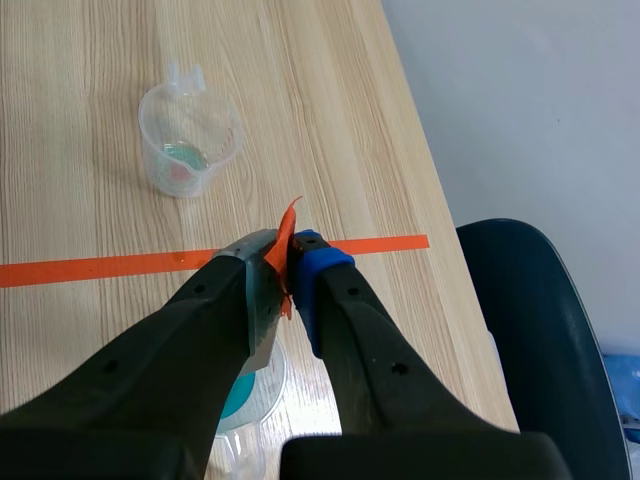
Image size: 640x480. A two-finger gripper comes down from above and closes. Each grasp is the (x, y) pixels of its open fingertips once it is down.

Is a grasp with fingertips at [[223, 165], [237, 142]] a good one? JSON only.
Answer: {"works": false, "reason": "too_narrow"}

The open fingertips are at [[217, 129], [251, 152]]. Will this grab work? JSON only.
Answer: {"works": true}

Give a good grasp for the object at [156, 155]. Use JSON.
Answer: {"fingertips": [[220, 135], [248, 152]]}

